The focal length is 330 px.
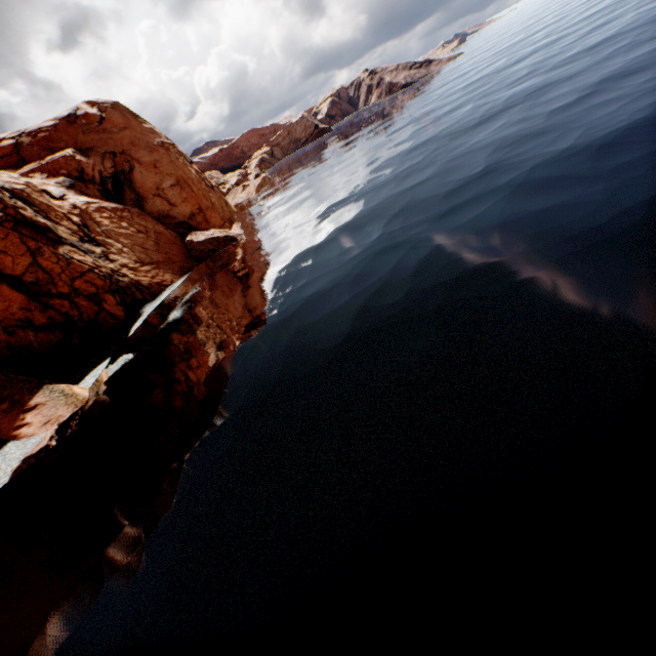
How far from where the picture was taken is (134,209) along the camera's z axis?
3512cm

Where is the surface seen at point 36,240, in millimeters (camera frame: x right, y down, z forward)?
(-22157, -6659, 24922)

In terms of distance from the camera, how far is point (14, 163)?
1404 inches

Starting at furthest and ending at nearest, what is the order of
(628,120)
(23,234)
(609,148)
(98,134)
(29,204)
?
(98,134)
(29,204)
(23,234)
(628,120)
(609,148)

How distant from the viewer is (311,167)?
2235 inches

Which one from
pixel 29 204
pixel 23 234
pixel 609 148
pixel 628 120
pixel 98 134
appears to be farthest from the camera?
pixel 98 134

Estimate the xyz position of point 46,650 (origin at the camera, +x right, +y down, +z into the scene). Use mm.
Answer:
(-6909, 7916, 8055)

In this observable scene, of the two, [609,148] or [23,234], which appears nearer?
[609,148]

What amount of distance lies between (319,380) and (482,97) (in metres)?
42.0

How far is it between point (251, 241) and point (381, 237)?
18.0 metres

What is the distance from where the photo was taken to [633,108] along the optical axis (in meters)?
17.1

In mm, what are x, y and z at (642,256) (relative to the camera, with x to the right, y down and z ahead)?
(8897, -2017, 9289)

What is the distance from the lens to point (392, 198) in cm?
2347

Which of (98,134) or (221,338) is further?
(98,134)

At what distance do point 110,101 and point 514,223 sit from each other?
4899 cm

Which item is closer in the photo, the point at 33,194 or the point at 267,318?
the point at 267,318

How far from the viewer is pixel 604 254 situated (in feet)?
32.8

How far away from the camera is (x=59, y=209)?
95.8 ft

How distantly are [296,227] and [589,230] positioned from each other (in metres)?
22.3

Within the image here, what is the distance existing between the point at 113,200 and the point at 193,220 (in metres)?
9.07

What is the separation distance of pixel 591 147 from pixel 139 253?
35.9m

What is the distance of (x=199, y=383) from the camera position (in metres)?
15.0

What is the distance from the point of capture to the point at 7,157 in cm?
3547
